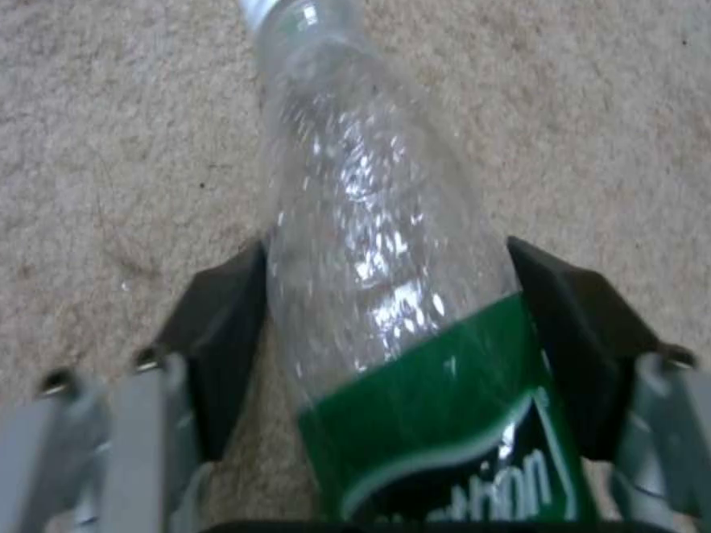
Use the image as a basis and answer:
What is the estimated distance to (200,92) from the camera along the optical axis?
145 millimetres

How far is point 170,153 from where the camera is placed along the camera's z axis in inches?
5.42

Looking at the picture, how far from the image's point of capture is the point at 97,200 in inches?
5.06

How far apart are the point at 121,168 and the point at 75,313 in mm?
38

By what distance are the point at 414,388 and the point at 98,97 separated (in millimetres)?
129

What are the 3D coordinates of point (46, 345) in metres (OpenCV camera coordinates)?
(-0.092, 0.017, 0.117)

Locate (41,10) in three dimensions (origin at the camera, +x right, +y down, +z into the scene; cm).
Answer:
(-10.8, -6.6, 13.7)

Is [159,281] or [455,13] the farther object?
[455,13]

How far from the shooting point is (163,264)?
12.9 centimetres

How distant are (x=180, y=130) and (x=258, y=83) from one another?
0.03m

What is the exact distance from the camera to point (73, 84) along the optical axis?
0.13 metres

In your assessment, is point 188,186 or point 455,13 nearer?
point 188,186

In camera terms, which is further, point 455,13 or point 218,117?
point 455,13

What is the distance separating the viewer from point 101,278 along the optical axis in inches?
4.88

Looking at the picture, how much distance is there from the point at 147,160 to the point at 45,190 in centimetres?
3.0

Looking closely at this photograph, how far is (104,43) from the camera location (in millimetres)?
140

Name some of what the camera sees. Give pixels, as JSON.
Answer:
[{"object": "clear bottle", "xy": [396, 254]}]

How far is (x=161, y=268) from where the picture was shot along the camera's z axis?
12.9cm
